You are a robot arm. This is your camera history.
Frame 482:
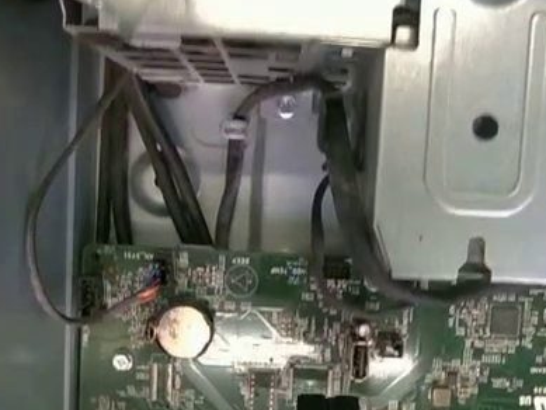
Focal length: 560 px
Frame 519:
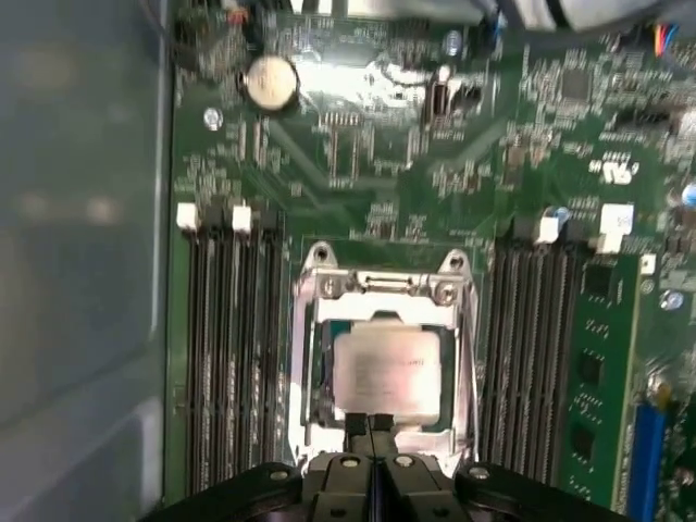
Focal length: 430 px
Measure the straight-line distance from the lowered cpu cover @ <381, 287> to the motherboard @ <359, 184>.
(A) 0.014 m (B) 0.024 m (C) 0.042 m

C

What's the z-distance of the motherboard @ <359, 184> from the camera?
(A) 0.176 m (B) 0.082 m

A

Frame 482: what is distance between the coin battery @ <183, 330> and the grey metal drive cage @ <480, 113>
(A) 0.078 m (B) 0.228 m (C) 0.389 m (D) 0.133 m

D

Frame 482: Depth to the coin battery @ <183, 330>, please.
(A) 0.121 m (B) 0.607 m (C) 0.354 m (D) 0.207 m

D

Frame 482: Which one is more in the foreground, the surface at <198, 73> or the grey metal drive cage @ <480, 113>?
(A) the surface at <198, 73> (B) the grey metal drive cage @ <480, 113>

B

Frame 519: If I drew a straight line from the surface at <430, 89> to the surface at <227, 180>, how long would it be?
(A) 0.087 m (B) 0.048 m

A

